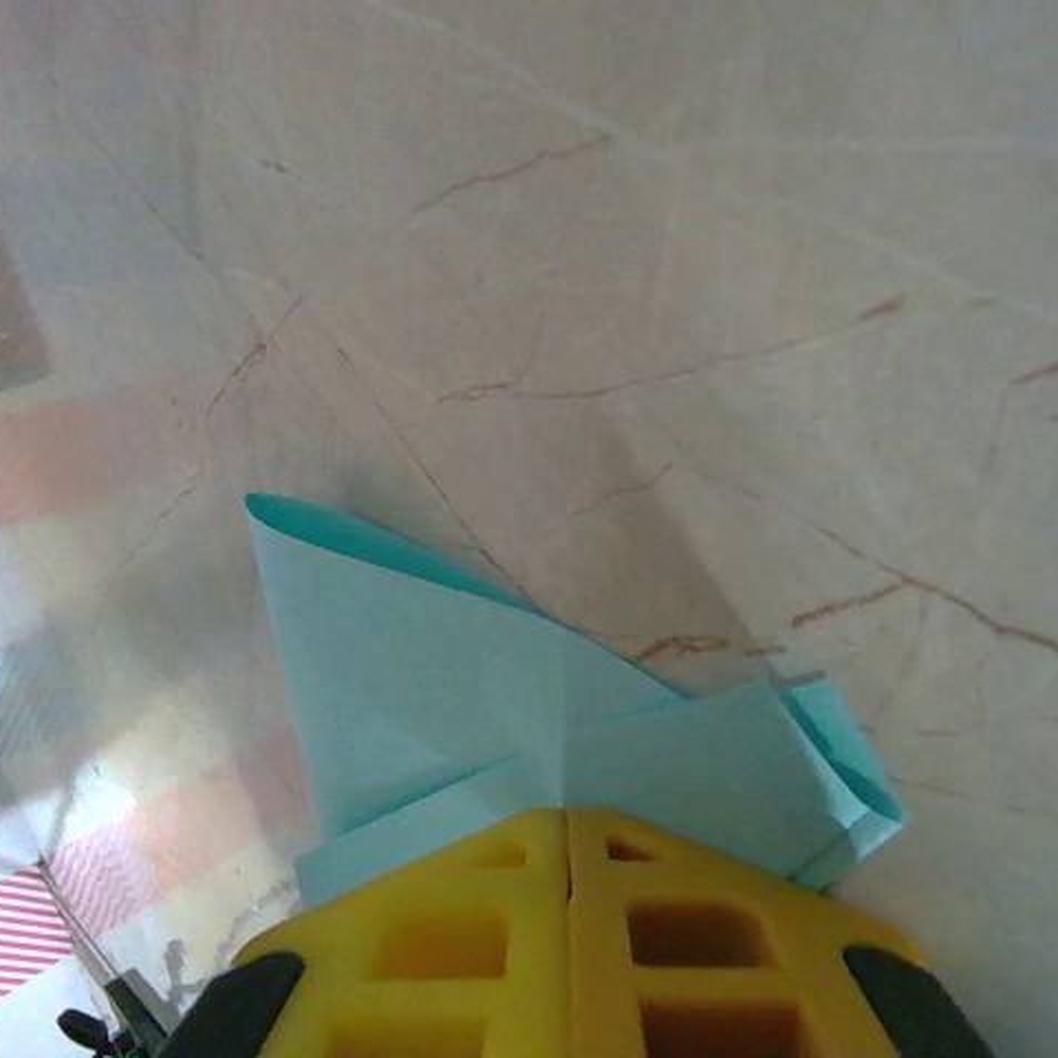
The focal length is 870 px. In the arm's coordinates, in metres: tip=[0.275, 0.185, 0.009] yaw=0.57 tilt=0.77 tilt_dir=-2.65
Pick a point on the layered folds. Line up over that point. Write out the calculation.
Layered folds: pixel (455, 684)
Spot straight below the gripper: (585, 846)
Error right in the picture: about -0.016 m
Error up in the picture: about 0.015 m
Picture right, in the arm's axes = (cos(yaw), sin(yaw)) = (cos(0.57), sin(0.57)) = (0.842, 0.540)
Picture up, in the arm's axes = (-sin(yaw), cos(yaw)) = (-0.540, 0.842)
Move = error right * picture right + error up * picture up = -0.016 * (0.842, 0.540) + 0.015 * (-0.540, 0.842) = (-0.022, 0.004) m
New position = tip + move = (0.275, 0.185) + (-0.022, 0.004) = (0.253, 0.189) m
Distance to move = sqrt((-0.022)^2 + 0.004^2) = 0.022 m
Lined up to begin with (within 0.02 m)? 0.022 >= 0.02, so no
